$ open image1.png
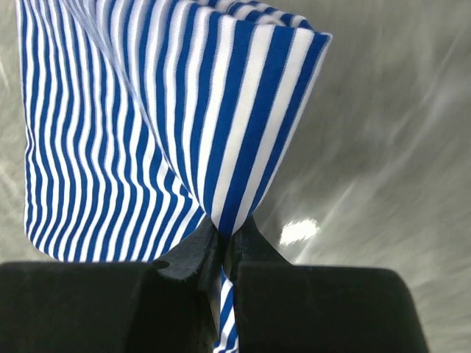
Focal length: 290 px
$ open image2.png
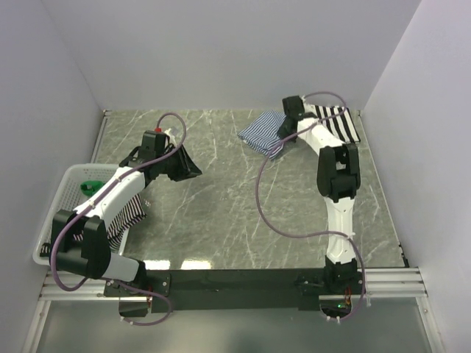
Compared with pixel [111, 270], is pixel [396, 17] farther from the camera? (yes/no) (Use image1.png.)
yes
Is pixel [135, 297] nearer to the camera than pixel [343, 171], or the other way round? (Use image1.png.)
I'd say pixel [135, 297].
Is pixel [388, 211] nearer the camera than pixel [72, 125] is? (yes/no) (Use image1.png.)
yes
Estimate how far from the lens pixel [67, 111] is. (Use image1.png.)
Somewhere near 7.6 inches.
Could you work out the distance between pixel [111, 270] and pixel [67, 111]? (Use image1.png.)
They're about 7.7 inches apart.
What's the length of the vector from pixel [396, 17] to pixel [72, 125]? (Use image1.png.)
approx 7.9 inches
